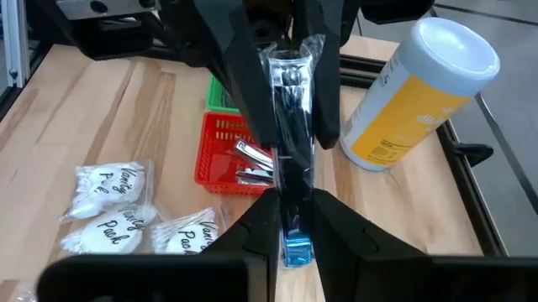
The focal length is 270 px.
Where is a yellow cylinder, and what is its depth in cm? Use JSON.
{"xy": [416, 93], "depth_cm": 32.0}
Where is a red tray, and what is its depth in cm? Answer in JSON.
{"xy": [228, 155], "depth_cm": 42.2}
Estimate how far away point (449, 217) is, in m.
0.436
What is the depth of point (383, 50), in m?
0.639
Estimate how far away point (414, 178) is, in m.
0.466
